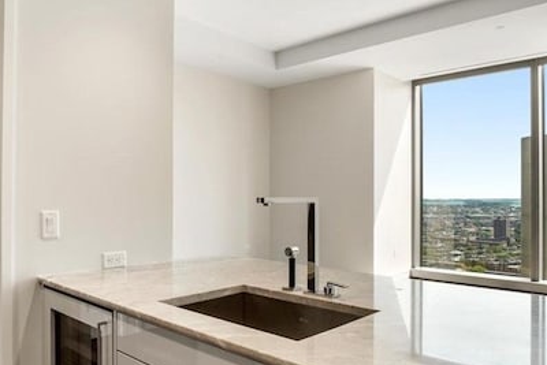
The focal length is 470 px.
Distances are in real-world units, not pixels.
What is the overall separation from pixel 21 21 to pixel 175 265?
1269 millimetres

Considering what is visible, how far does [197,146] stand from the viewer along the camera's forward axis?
4.71m

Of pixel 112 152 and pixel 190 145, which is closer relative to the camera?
pixel 112 152

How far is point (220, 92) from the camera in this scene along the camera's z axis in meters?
4.95

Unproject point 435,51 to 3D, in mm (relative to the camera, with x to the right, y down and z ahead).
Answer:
(1397, -1126, 4058)

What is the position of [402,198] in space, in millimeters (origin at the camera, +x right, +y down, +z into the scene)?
(1373, 178, 4930)

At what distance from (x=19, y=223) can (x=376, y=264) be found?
11.0ft

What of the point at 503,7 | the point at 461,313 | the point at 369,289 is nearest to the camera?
the point at 461,313

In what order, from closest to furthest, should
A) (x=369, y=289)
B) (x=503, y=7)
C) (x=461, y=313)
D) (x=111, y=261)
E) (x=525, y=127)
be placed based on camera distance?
(x=461, y=313) < (x=369, y=289) < (x=111, y=261) < (x=503, y=7) < (x=525, y=127)

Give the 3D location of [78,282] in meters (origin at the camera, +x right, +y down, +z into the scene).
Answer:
(-0.78, 0.40, 1.84)

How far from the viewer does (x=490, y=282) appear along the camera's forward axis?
4.47 metres

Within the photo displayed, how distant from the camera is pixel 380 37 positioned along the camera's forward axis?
3.95 meters

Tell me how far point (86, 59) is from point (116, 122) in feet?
1.00

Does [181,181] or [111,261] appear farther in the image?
[181,181]

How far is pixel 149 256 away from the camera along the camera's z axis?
7.68ft

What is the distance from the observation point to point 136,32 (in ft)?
7.61

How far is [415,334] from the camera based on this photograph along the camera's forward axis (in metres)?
1.16

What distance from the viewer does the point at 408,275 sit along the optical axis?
4.97 metres

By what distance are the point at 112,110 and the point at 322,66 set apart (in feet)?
8.93

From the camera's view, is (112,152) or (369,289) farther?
(112,152)

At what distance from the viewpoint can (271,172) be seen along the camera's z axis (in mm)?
5421

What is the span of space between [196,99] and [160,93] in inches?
92.1

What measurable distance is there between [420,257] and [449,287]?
3388 mm
